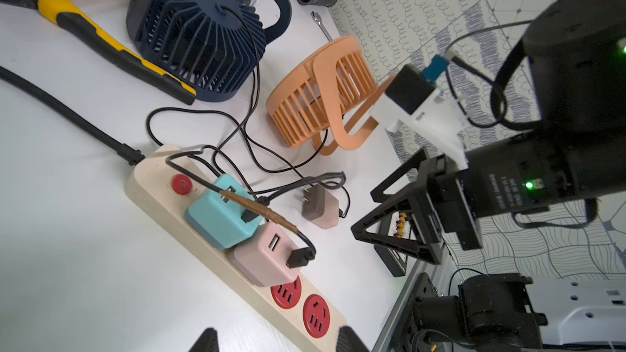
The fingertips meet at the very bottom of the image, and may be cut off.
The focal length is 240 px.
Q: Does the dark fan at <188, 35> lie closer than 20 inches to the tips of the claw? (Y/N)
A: Y
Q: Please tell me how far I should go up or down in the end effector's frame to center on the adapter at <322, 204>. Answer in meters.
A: The up/down offset of the adapter at <322, 204> from the tool axis, in the end effector's frame, is 0.052 meters down.
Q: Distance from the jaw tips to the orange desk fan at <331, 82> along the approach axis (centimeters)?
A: I'd say 21.9 centimeters.
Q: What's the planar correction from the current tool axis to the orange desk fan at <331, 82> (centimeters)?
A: The gripper should go 5.6 centimeters to the right and 8.1 centimeters up.
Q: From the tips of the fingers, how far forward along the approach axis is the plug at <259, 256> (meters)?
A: Estimated 0.072 meters.
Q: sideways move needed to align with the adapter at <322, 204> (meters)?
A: Close to 0.056 meters to the right.
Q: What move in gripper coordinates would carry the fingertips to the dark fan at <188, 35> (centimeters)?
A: The hand-frame displacement from the fingertips to the dark fan at <188, 35> is 8.1 centimeters to the left, 11.7 centimeters up and 19.6 centimeters forward.
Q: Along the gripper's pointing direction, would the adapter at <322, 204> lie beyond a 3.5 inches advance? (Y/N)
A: Y
